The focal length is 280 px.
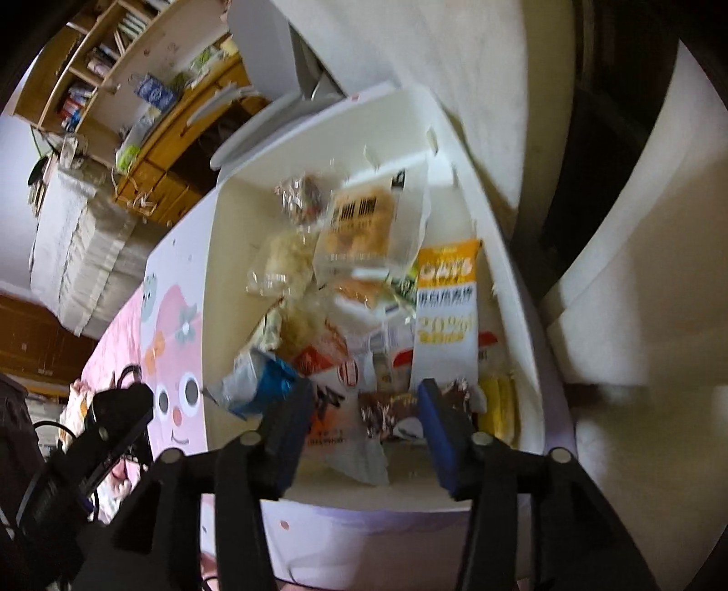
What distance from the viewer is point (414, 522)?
0.622 ft

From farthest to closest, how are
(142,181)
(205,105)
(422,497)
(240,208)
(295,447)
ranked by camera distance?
(142,181), (205,105), (240,208), (422,497), (295,447)

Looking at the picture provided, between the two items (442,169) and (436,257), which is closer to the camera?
(436,257)

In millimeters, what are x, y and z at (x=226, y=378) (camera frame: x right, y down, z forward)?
(-94, 45, 168)

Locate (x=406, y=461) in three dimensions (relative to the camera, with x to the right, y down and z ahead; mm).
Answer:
(28, 102, 171)

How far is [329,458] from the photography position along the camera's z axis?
0.514ft

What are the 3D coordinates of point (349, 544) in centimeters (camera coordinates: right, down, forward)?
(-1.6, 23.0, 20.5)

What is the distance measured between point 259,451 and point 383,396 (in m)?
0.11

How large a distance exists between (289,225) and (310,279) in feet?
0.33

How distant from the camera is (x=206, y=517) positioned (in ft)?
0.95

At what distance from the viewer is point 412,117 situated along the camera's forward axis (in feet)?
0.70

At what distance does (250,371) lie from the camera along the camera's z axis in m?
0.16

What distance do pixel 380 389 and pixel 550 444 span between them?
0.14 metres

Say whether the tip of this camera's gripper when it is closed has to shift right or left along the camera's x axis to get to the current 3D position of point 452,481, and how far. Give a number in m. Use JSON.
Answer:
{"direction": "right", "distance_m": 0.024}

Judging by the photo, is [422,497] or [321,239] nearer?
[422,497]

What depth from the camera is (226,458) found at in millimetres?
64

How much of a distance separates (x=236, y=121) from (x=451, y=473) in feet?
5.82

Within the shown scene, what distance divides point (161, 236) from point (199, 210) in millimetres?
1247

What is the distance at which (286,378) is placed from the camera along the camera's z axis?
172 millimetres

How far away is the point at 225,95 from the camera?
0.66 meters

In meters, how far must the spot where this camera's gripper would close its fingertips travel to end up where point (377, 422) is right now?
0.04

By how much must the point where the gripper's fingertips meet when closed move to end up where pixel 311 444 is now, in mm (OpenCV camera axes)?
(-35, 47, 31)

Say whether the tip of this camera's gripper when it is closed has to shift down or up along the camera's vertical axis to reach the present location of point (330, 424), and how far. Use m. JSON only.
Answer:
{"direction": "down", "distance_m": 0.034}

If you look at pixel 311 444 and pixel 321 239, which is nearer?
pixel 311 444

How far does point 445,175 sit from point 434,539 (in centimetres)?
34.0

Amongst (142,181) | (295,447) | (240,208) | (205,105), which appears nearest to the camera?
(295,447)

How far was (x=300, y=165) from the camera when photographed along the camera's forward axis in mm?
261
